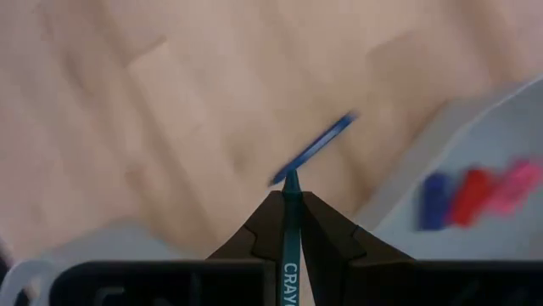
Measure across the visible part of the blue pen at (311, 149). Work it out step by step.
Real size ≈ 9.2 cm
Edges: (270, 185), (354, 113)
Apparent size = √((354 - 270)² + (185 - 113)²) = 111 px
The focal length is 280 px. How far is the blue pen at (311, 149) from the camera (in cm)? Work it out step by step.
Depth = focal length · real size / apparent size = 280 · 9.2 / 111 = 23.2 cm
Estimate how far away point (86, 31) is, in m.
0.229
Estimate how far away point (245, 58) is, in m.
0.224
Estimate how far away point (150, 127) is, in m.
0.237
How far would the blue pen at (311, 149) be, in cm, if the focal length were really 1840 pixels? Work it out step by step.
Depth = focal length · real size / apparent size = 1840 · 9.2 / 111 = 152.5 cm
